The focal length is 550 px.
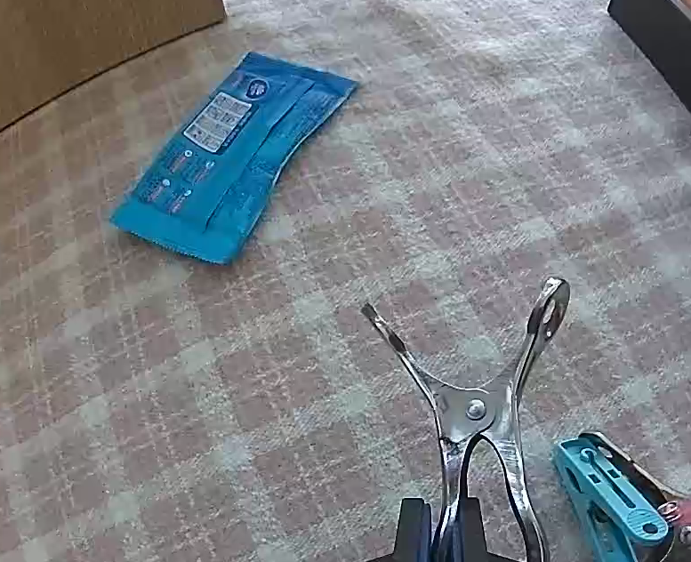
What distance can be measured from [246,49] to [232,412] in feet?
0.674

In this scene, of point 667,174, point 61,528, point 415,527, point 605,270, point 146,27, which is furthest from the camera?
point 146,27

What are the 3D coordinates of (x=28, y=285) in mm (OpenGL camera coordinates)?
(-152, 4, -228)

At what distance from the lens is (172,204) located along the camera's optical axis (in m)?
0.234

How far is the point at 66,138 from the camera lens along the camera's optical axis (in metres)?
0.273

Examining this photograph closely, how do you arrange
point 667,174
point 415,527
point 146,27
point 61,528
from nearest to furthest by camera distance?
point 415,527 < point 61,528 < point 667,174 < point 146,27

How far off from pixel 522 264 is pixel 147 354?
0.153 metres

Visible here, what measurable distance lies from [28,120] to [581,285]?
321 millimetres

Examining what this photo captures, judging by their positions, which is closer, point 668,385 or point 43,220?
point 668,385

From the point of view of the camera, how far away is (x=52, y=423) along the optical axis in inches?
7.71

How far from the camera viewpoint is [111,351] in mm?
208

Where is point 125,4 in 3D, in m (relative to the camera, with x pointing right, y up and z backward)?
(-0.133, 0.164, -0.273)

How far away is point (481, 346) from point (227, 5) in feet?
0.890

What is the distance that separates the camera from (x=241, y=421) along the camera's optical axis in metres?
0.190

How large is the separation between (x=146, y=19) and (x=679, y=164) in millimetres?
306

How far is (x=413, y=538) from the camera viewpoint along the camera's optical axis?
93 mm

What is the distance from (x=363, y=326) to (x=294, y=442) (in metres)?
0.050

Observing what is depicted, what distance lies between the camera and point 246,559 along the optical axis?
166mm

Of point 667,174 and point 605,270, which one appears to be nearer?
point 605,270

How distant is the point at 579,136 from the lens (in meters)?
0.244

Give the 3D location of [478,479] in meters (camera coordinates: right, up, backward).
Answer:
(0.045, -0.067, -0.173)

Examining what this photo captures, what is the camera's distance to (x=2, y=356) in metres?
0.213
